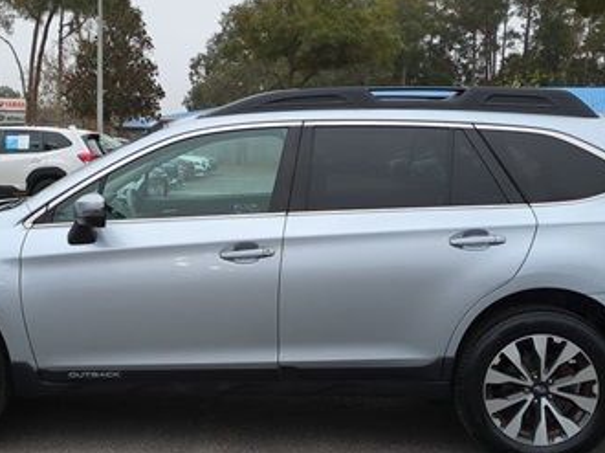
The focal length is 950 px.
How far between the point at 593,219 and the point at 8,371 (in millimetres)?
2931

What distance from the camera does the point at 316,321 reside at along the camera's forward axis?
14.9 feet

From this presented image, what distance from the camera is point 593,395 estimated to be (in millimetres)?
4547

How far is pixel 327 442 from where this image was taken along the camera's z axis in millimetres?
4918

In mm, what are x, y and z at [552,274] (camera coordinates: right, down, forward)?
(1172, 227, 4530)

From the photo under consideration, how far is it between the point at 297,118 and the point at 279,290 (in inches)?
35.6

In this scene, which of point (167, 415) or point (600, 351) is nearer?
point (600, 351)

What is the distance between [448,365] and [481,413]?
272mm

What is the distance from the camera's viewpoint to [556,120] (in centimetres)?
489

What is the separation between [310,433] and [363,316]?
89 cm

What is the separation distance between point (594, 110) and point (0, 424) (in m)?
3.61

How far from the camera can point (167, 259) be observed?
14.9ft

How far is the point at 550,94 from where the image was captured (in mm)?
5163

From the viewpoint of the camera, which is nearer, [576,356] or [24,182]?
[576,356]

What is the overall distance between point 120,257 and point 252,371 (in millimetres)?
840

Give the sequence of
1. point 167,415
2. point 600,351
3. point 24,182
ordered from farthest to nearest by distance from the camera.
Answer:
1. point 24,182
2. point 167,415
3. point 600,351

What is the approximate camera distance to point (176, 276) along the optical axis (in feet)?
14.8

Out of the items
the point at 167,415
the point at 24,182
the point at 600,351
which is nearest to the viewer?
the point at 600,351

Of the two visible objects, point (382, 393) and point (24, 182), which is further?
point (24, 182)

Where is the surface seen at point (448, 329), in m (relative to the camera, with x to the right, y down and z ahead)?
(0.69, 0.49, 4.56)

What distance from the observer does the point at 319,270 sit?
4.53 m

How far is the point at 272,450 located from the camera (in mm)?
4779

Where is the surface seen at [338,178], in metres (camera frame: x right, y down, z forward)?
(0.17, -0.23, 4.71)
